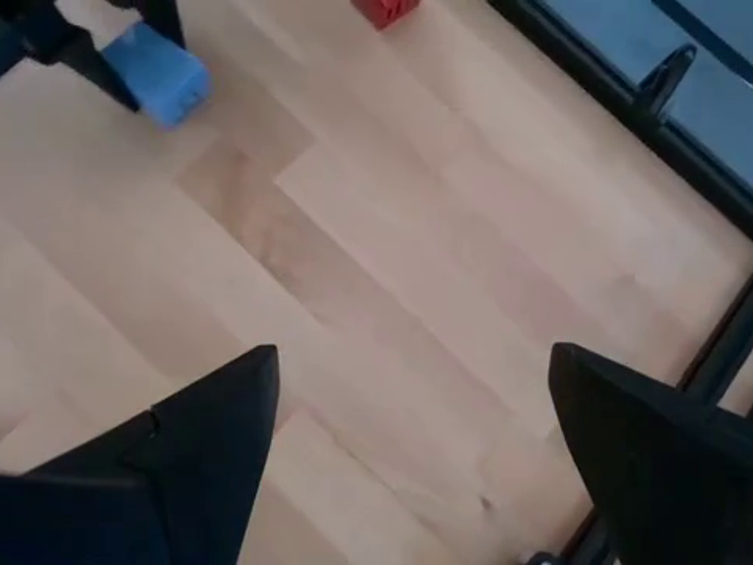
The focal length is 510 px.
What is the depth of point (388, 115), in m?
0.38
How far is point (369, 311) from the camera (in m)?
0.35
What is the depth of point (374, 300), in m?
0.35
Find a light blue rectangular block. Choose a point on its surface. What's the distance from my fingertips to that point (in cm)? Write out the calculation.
Where the fingertips would meet: at (422, 366), depth ≈ 10.9 cm
Light blue rectangular block: at (167, 79), depth ≈ 33.4 cm
Forward = object depth - fingertip depth = 33.4 - 10.9 = 22.5 cm
Right of the fingertips ≈ -14.6 cm
Down from the fingertips ≈ -15.1 cm
Total distance = sqrt(forward^2 + right^2 + down^2) = sqrt(22.5^2 + (-14.6)^2 + (-15.1)^2) = 30.8 cm
